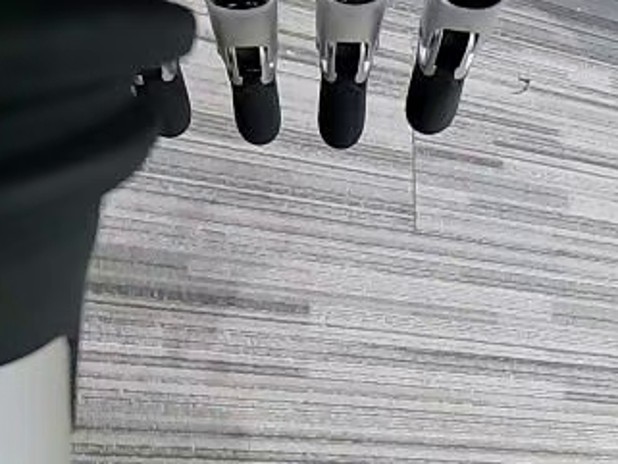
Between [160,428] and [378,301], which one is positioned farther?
[378,301]

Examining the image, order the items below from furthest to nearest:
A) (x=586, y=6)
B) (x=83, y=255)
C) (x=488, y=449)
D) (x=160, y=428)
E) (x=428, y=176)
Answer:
(x=586, y=6)
(x=428, y=176)
(x=488, y=449)
(x=160, y=428)
(x=83, y=255)

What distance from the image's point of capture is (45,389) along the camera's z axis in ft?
0.188

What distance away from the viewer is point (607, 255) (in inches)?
30.05

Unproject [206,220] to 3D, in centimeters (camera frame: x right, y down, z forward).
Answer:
(-10.4, -1.1, 61.6)

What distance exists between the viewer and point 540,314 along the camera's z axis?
2.297ft

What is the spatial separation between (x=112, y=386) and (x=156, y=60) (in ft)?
1.698

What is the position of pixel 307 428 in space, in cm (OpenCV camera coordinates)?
(-0.2, 18.9, 57.0)

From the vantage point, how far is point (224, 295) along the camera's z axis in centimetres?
59.2

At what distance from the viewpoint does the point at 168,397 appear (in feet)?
1.772

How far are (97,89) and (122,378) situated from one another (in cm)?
52.3

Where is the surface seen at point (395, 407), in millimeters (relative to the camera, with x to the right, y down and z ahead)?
(88, 179, 605)

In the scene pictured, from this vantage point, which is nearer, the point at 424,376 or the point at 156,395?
the point at 156,395

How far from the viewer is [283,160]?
0.669 metres

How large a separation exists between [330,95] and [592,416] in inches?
25.03

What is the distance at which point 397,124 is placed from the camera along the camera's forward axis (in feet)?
2.407

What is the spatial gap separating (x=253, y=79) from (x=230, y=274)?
0.448m

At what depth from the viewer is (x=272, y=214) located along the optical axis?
2.101ft

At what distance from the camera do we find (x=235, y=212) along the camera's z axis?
0.628 meters

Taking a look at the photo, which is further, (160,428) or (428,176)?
(428,176)

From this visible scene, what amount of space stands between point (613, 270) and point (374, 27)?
0.707 metres

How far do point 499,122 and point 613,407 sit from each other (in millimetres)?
369

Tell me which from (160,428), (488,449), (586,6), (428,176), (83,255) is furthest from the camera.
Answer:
(586,6)
